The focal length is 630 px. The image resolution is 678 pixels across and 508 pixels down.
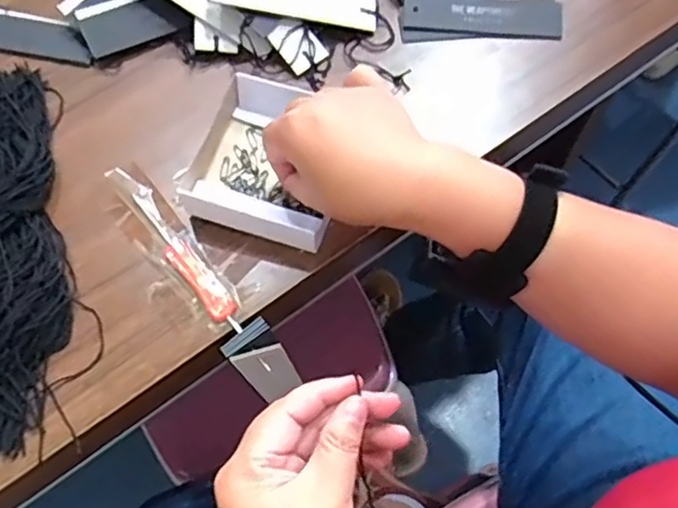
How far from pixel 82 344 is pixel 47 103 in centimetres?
19.3

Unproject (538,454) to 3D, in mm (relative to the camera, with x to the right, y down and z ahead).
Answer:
(181, 182, 548)

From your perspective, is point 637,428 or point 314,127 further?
point 637,428

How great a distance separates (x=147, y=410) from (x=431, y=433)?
0.810m

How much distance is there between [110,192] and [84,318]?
0.314 feet

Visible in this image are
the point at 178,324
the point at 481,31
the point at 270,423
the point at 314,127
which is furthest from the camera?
the point at 481,31

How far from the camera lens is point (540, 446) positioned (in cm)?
55.0

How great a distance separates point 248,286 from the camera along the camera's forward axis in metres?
0.412

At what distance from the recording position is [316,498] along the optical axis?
0.278 metres

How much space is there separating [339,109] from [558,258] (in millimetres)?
151

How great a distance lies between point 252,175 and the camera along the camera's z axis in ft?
1.481

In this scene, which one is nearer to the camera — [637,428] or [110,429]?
[110,429]

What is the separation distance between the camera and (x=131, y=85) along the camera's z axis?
495mm

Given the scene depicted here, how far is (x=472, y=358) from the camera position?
2.309 ft

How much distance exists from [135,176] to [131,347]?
0.422ft

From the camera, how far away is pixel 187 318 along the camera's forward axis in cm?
40.3

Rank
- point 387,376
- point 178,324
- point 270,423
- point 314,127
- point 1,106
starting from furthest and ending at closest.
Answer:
point 387,376, point 1,106, point 178,324, point 314,127, point 270,423

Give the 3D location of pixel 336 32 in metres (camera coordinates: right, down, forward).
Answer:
(-0.001, -0.172, 0.505)

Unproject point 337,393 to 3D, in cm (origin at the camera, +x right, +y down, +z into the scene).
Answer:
(-0.1, 6.9, 30.4)

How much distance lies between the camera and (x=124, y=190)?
44.4cm

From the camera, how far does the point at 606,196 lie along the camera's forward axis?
4.017ft

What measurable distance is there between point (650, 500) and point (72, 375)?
0.328 metres
